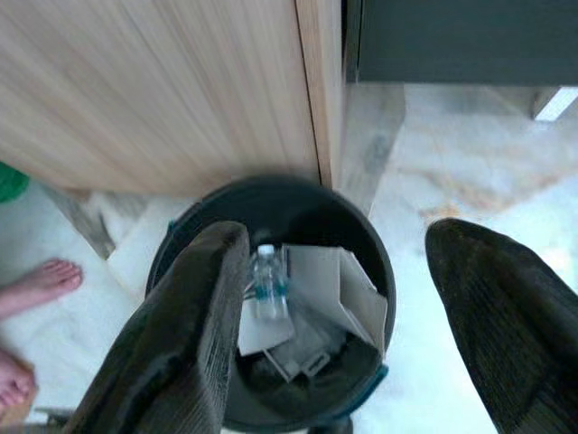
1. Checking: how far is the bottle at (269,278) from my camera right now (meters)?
Looks like 0.62 meters.
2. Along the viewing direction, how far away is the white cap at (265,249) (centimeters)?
About 63 centimeters.
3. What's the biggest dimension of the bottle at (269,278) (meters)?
0.13 meters, roughly.
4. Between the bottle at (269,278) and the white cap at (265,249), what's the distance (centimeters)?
My estimate is 5 centimeters.
